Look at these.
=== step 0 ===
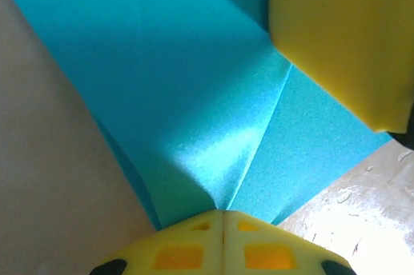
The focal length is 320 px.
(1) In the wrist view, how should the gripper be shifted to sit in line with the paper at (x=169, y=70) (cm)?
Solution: left: 1.2 centimeters and up: 5.0 centimeters
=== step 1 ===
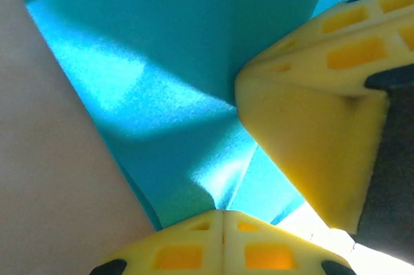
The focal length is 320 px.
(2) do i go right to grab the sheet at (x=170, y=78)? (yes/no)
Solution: no
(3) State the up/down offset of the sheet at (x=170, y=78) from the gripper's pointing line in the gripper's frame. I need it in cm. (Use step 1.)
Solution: up: 4.8 centimeters
